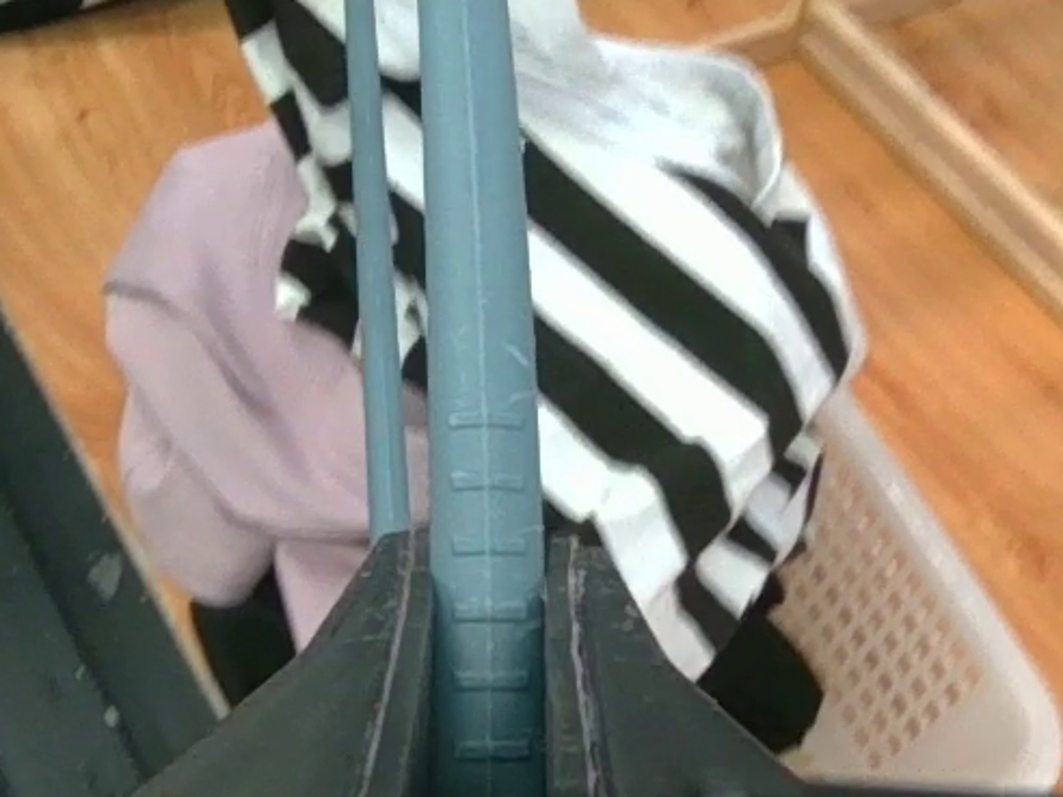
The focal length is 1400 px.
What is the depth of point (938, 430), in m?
0.70
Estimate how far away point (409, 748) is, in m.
0.09
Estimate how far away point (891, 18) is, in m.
0.88
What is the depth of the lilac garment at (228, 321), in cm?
46.5
